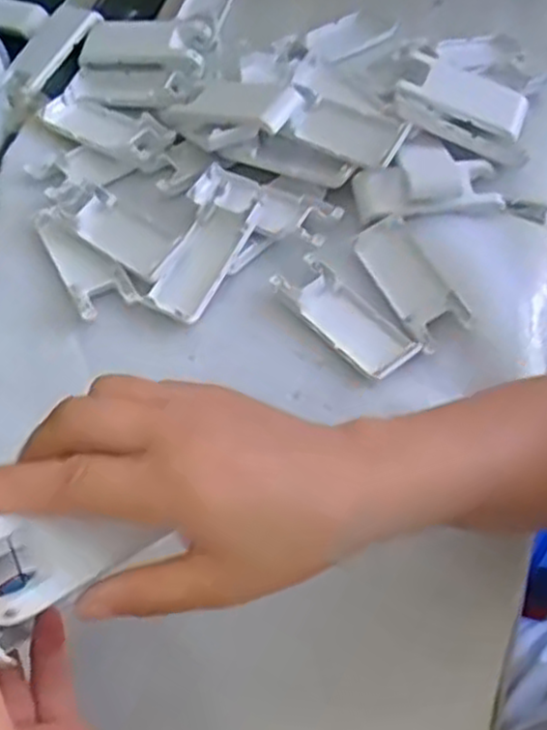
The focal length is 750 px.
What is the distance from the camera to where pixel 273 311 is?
1.602 ft

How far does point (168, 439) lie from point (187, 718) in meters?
0.157

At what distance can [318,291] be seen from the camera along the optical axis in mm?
495

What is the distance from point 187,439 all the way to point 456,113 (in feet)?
1.311

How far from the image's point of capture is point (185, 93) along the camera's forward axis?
0.593 m

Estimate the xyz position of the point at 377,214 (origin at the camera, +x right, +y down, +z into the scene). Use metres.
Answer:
(0.071, -0.102, 0.522)

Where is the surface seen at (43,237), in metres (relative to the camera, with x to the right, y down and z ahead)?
(-0.156, -0.086, 0.529)

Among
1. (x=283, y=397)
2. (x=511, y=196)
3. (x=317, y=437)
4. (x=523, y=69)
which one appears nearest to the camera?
(x=317, y=437)

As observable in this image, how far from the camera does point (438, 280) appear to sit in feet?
1.581

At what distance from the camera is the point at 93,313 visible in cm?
48.8

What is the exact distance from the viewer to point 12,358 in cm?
48.4

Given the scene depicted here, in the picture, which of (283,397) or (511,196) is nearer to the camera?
(283,397)

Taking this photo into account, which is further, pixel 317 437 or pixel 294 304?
pixel 294 304

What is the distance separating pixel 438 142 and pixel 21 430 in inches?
13.48

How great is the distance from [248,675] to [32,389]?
0.225m

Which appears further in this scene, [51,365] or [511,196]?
[511,196]

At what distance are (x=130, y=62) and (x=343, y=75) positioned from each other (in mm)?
175

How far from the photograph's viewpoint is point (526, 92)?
0.577 meters

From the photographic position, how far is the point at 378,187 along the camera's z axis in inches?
20.72

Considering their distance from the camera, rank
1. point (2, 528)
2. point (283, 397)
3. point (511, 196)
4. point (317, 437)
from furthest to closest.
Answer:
point (511, 196) > point (283, 397) > point (317, 437) > point (2, 528)

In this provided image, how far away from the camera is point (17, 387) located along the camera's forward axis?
1.556ft

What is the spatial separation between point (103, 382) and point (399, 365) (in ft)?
0.732

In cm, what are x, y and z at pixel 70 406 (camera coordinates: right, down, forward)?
(-7.3, 1.5, 27.4)
